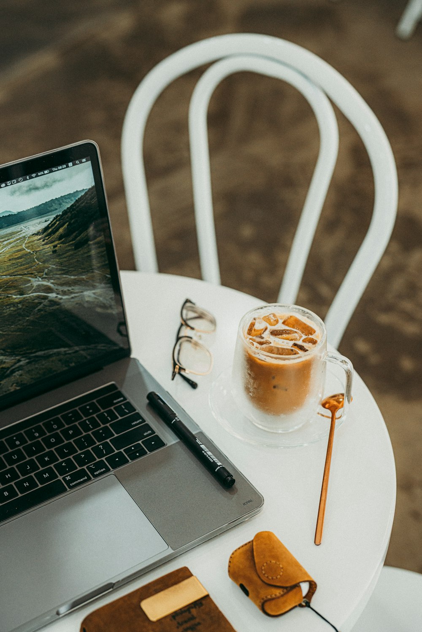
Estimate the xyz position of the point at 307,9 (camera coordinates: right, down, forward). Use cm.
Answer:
(51, -162, 301)

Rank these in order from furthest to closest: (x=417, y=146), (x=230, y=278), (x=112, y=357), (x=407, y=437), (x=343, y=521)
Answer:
(x=417, y=146)
(x=230, y=278)
(x=407, y=437)
(x=112, y=357)
(x=343, y=521)

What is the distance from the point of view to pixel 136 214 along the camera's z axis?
3.49 feet

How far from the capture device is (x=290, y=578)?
1.65 ft

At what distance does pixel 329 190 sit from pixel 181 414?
1.90 meters

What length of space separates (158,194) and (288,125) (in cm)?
75

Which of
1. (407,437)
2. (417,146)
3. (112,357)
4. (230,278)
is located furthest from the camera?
(417,146)

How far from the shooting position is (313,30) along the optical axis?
2.94 m

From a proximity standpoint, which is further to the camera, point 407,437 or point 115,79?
point 115,79

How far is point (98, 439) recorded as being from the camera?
0.64 metres

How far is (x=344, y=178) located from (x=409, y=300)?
0.71 metres

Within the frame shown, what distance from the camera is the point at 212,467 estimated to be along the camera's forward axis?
60cm

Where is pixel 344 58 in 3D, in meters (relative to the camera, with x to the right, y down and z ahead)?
(0.66, -1.29, 2.85)

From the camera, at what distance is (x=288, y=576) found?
504mm

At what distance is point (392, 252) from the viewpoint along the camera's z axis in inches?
84.8

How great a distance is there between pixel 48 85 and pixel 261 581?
257cm

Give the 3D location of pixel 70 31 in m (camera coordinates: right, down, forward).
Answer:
(-0.67, -1.36, 2.73)

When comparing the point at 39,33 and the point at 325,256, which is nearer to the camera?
the point at 325,256

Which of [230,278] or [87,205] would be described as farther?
[230,278]

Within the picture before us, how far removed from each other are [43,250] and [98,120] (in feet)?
6.88

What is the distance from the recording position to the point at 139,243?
108cm

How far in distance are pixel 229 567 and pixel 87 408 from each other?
0.83 feet

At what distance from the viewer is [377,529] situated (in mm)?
577
